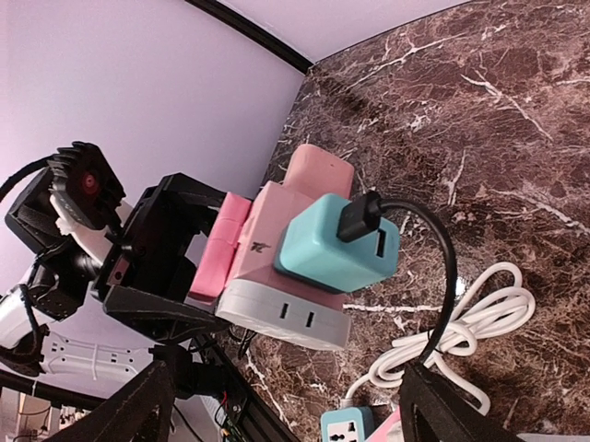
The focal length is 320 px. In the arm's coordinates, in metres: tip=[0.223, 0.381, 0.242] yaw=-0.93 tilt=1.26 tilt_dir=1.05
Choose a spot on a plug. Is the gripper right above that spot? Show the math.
Plug: pixel (351, 424)
Spot straight below the gripper: (493, 377)
Offset right in the picture ≈ -0.144 m
Offset up in the picture ≈ -0.022 m
Picture right, in the arm's axes = (cos(yaw), sin(yaw)) = (cos(-0.93), sin(-0.93)) = (0.598, -0.802)
Picture up, in the arm's axes = (-sin(yaw), cos(yaw)) = (0.802, 0.598)
Move = offset right · picture right + offset up · picture up = -0.144 · (0.598, -0.802) + (-0.022) · (0.802, 0.598) = (-0.104, 0.102) m
New position = tip + move = (0.223, 0.381) + (-0.104, 0.102) = (0.119, 0.483) m
Length of the move = √((-0.104)² + 0.102²) = 0.146 m
Lined up (within 0.02 m)? 0.146 ≥ 0.02, so no
